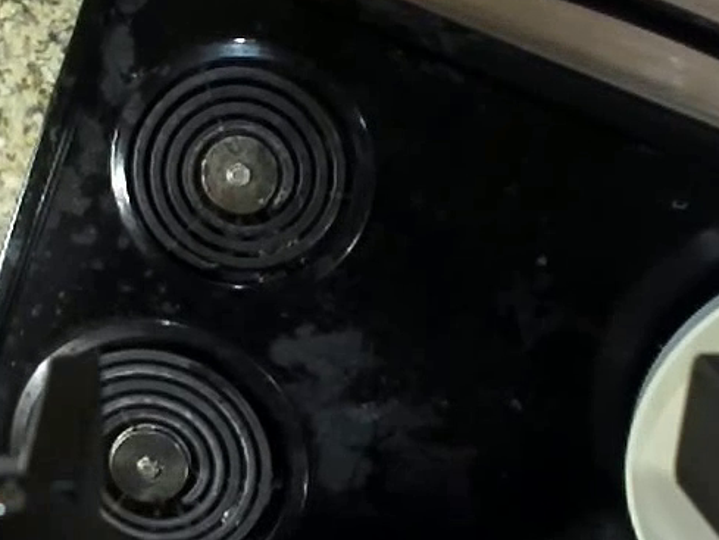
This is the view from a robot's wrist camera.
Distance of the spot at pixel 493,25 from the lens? Approx. 75.3 centimetres.
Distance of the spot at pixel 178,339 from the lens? Approx. 79.2 centimetres.
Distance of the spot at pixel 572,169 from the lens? Approx. 75.7 centimetres.
